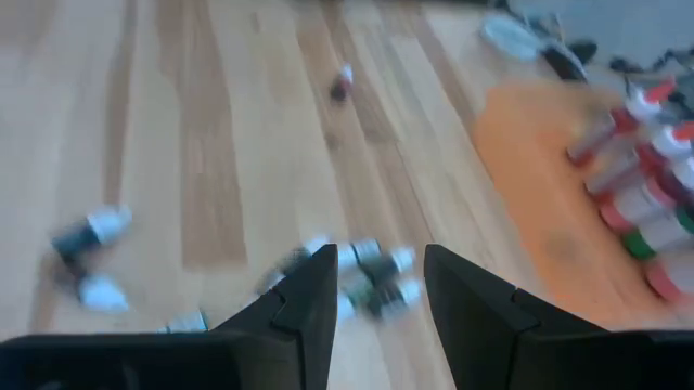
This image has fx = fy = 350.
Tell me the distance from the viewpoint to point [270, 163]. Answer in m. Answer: about 0.324 metres
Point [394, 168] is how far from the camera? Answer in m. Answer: about 0.357 metres
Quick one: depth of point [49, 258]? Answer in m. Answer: about 0.238 metres
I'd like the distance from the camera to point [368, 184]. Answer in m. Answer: about 0.338 metres
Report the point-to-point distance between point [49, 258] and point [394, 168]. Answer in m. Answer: about 0.286 metres
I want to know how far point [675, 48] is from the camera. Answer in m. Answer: about 2.196 metres
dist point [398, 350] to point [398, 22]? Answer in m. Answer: about 0.444 metres
